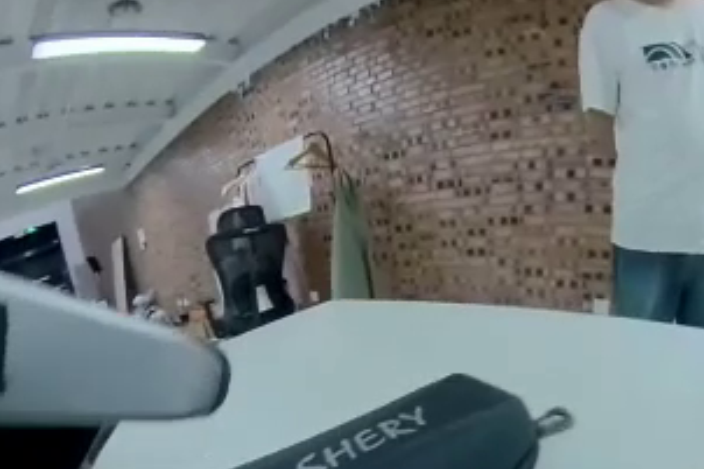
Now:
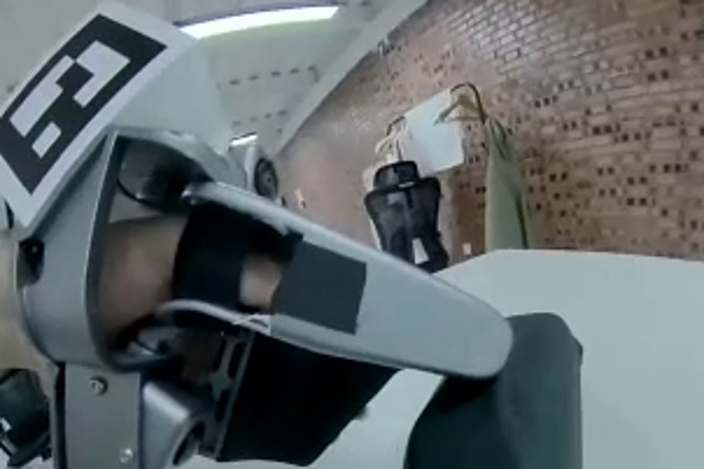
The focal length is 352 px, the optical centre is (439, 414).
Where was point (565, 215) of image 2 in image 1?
[409, 265]
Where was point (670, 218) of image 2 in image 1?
[506, 266]
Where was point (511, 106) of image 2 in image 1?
[361, 157]
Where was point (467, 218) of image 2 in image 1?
[314, 265]
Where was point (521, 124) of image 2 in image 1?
[369, 176]
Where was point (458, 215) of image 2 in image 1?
[305, 263]
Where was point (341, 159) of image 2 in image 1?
[188, 200]
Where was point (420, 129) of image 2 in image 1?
[270, 174]
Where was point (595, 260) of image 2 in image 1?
[429, 309]
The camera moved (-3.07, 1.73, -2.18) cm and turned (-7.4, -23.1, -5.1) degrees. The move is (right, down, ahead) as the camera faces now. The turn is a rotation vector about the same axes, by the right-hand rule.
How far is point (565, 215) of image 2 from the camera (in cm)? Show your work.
Match in image 1: (409, 265)
Lens distortion: too large to triangulate
Depth ≈ 207.0 cm
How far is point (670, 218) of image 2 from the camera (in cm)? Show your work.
Match in image 1: (506, 266)
Lens distortion: too large to triangulate
Depth ≈ 155.7 cm
